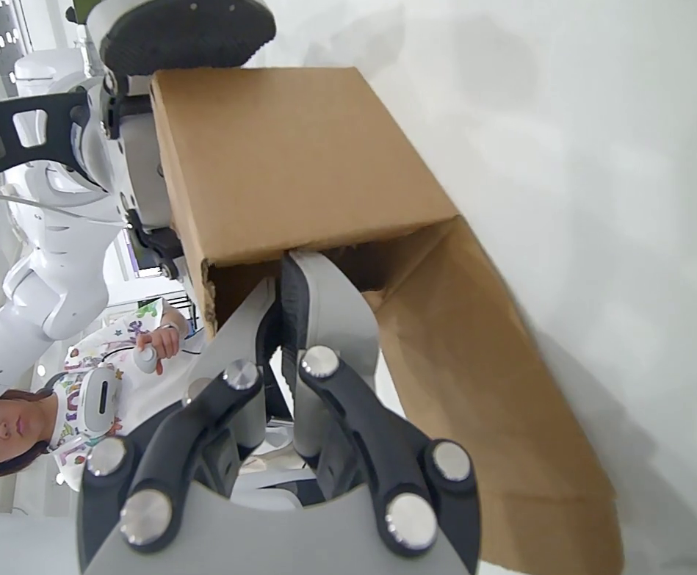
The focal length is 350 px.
**How far does the surface at (514, 453) lie from the point of view of this shot?**
about 11.2 centimetres

**Quick one: depth of the carton @ (290, 152)?**
about 10.4 centimetres

**Check: the surface at (344, 404) nearer than 4 centimetres to camera?**
nope

**please estimate depth for the surface at (502, 20)**
about 8.1 centimetres

